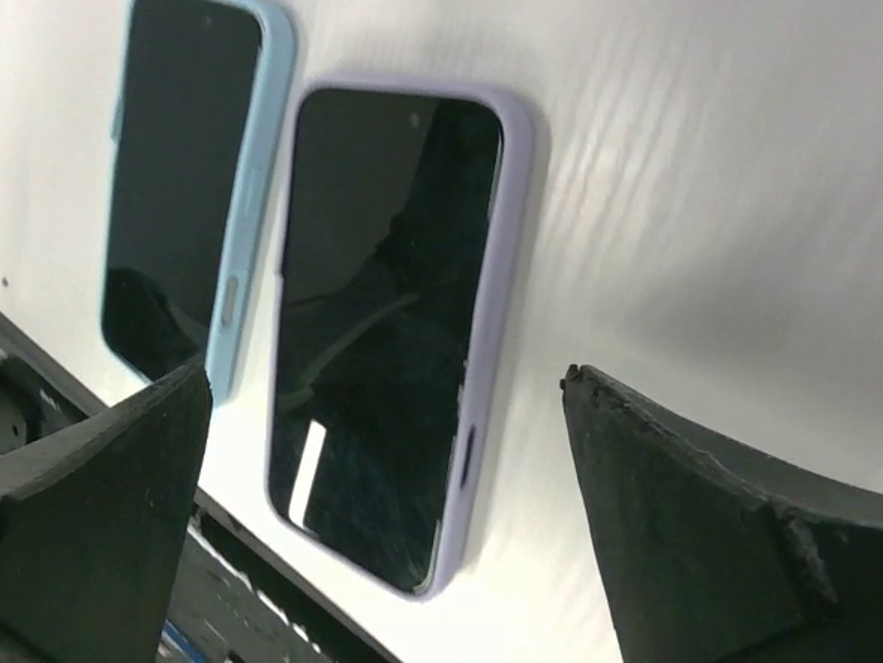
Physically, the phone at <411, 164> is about 5.8 in in length.
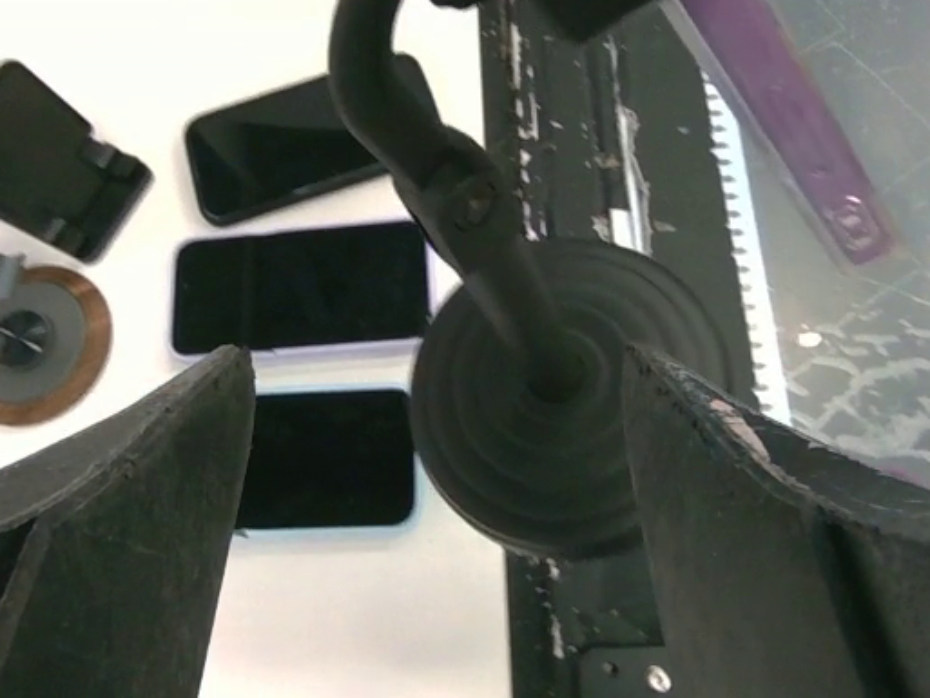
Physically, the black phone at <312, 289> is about 5.7 in in length.
